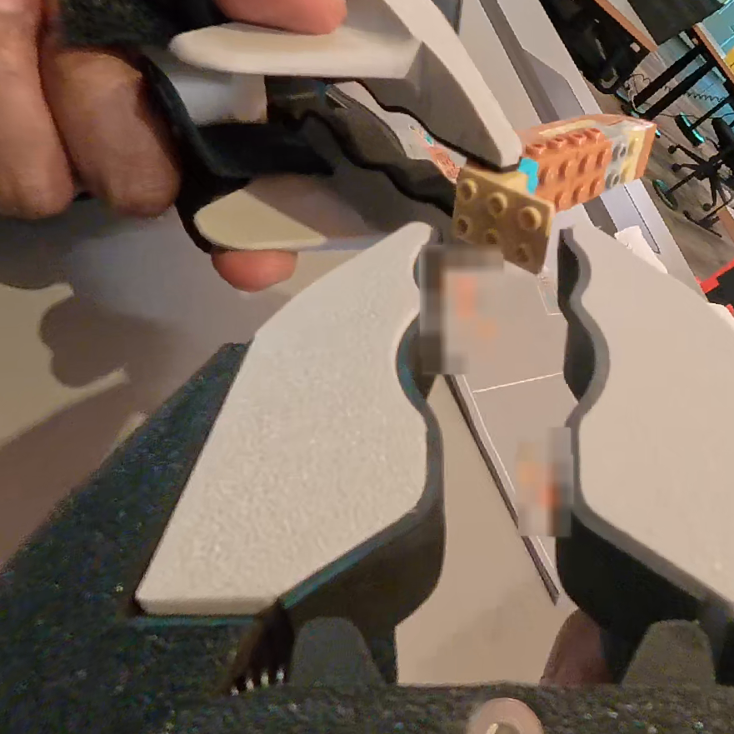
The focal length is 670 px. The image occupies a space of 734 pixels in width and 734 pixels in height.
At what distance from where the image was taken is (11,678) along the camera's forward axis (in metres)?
0.068

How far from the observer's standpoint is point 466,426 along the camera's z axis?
0.985 ft

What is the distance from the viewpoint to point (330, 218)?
16.9 cm

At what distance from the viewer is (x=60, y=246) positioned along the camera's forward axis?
0.743ft

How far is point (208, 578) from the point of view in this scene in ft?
0.236

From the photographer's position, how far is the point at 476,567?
0.262m

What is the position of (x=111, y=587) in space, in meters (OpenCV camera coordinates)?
(-0.022, 0.020, 0.073)

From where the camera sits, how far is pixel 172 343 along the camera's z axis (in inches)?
9.14

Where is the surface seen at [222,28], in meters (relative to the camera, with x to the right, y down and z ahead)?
(-0.029, -0.073, 0.144)

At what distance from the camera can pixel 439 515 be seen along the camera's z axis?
77mm

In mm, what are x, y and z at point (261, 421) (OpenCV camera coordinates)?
(-11, 6, 87)

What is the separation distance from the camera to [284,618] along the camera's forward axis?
69 mm
